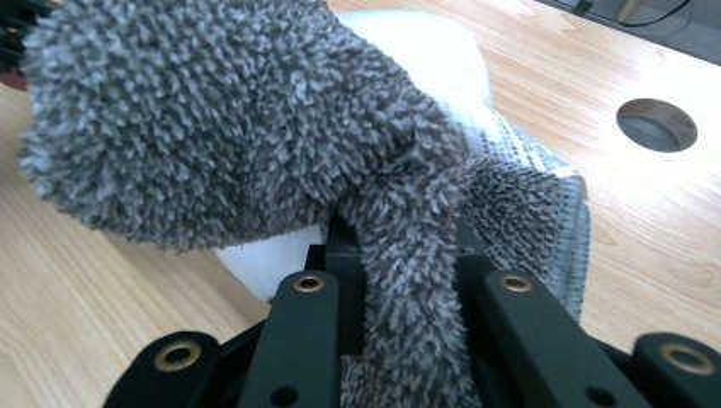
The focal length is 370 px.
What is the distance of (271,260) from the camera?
141mm

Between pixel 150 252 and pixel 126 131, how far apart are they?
0.603 ft

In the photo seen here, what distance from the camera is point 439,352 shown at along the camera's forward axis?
0.229 feet

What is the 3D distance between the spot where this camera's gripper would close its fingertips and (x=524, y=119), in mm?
200

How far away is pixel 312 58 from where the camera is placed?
0.259 ft

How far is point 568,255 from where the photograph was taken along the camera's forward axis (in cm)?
10.4

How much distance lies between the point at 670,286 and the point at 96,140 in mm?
260

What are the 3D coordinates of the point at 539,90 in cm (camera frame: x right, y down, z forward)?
(13.6, -8.6, 27.6)

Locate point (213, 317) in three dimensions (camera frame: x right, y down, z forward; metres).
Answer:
(-0.082, 0.063, 0.208)

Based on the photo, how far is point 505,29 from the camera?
0.32m

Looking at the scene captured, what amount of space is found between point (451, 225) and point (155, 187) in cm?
6.4

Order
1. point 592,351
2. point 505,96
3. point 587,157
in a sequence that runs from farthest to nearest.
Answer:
point 505,96, point 587,157, point 592,351

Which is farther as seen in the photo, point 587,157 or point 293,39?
point 587,157

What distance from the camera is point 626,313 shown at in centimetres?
19.3

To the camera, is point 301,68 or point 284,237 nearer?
point 301,68

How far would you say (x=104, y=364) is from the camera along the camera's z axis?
19.9cm

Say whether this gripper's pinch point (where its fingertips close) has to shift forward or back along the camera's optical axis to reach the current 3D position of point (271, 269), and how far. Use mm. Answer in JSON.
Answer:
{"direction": "forward", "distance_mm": 28}

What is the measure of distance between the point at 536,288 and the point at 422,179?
3.1 centimetres

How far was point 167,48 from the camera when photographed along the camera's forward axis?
7.4 cm

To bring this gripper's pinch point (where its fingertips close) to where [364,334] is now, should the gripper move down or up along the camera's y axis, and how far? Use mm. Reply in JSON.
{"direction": "down", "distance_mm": 19}

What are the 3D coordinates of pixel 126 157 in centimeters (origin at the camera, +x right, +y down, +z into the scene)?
(-4.8, -1.0, 7.6)

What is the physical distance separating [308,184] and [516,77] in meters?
0.26

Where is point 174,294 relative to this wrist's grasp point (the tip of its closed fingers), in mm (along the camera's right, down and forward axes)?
(-118, 45, 104)

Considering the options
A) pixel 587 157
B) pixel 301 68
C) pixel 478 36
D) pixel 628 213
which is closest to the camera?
pixel 301 68

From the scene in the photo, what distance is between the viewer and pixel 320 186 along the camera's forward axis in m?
0.08

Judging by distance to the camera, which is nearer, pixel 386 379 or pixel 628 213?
pixel 386 379
